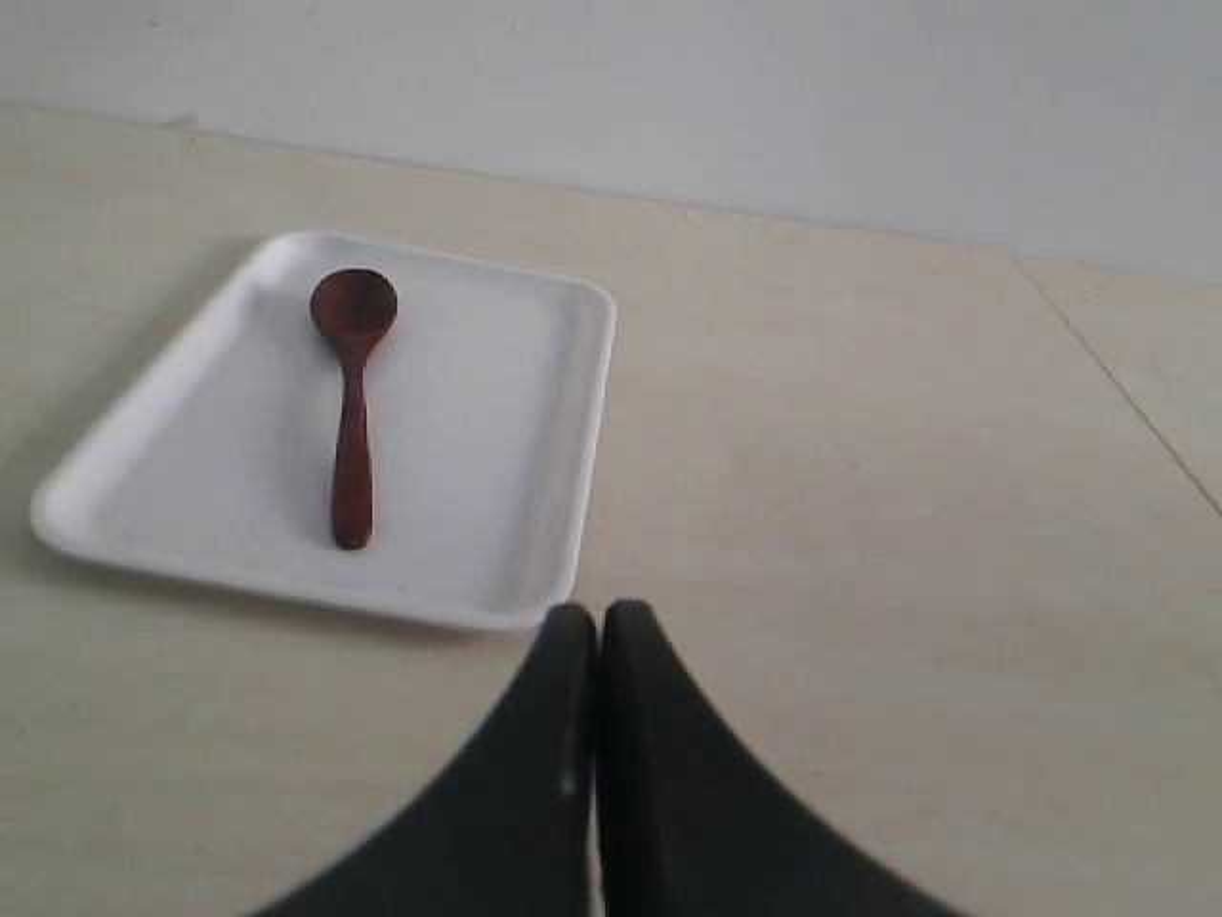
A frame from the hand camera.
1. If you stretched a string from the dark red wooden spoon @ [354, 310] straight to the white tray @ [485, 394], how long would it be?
around 8.4 centimeters
